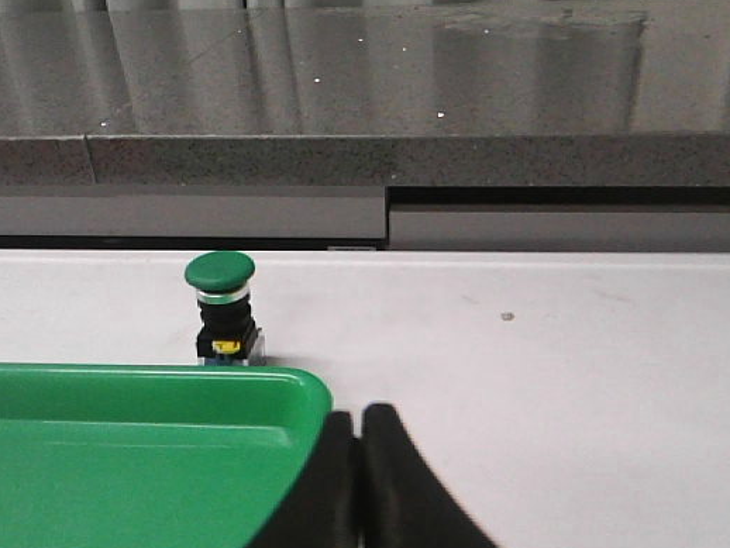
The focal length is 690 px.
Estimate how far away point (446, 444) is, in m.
0.36
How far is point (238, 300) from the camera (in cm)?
38.1
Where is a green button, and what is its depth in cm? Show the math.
Pixel: (214, 272)
Edge pixels: (185, 271), (254, 271)
Span in the image = 254 - 185 = 69 px
True span ≈ 3.7 cm
Depth = focal length × true span / span in the image = 690 × 3.7 / 69 = 37.0 cm
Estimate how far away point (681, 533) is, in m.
0.31
